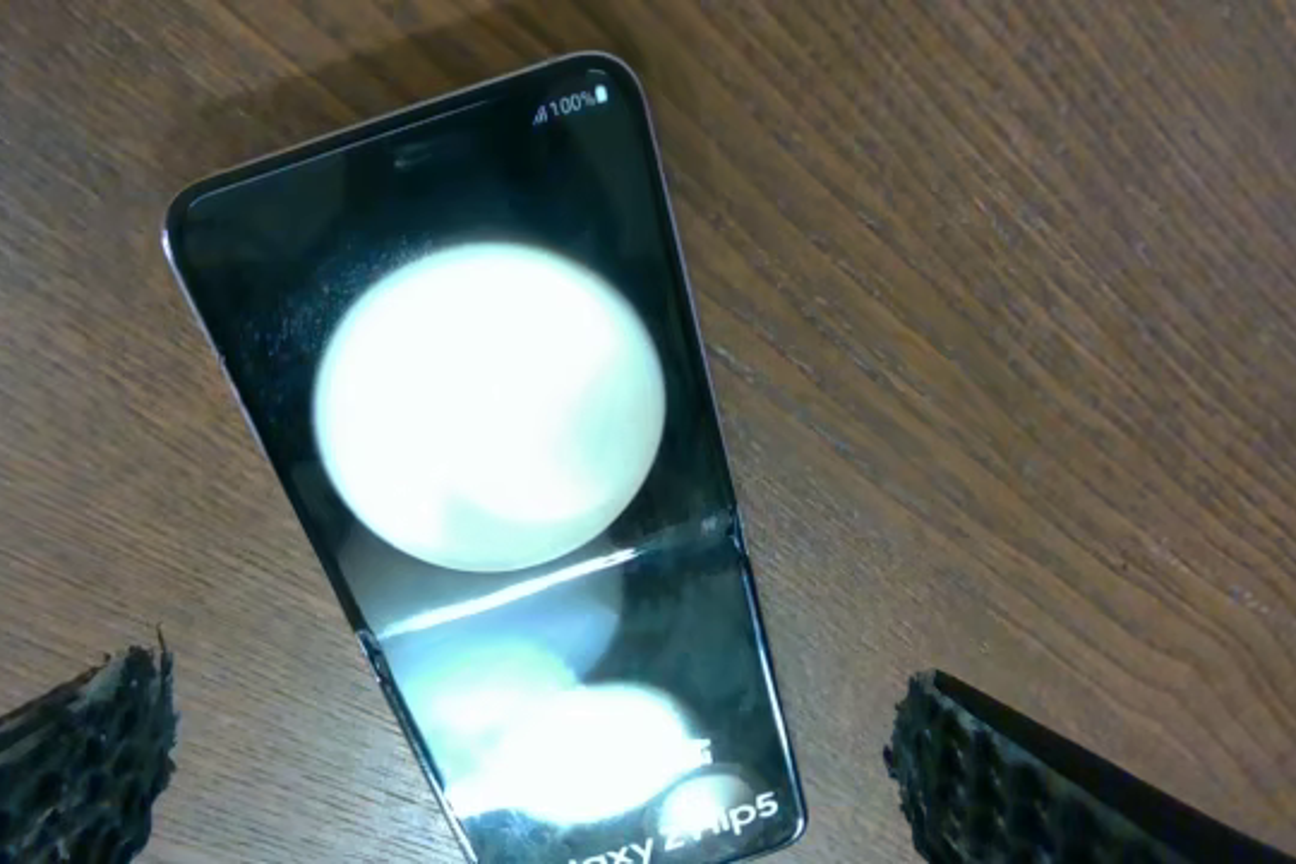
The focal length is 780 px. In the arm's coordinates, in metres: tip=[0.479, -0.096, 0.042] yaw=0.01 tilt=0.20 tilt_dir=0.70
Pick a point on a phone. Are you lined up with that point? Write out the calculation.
Phone: at (433, 272)
Going straight down, the gripper lands at: (505, 548)
Gap right in the image ~ -0.011 m
Gap up in the image ~ 0.047 m
Image right, in the arm's axes = (cos(yaw), sin(yaw)) = (cos(0.01), sin(0.01)) = (1.000, 0.010)
Image up, in the arm's axes = (-sin(yaw), cos(yaw)) = (-0.010, 1.000)
Move = gap right * image right + gap up * image up = -0.011 * (1.000, 0.010) + 0.047 * (-0.010, 1.000) = (-0.011, 0.047) m
Target = tip + move = (0.479, -0.096) + (-0.011, 0.047) = (0.468, -0.049) m
Distance to move = sqrt((-0.011)**2 + 0.047**2) = 0.048 m
Lined up (within 0.02 m)? 0.048 >= 0.02, so no
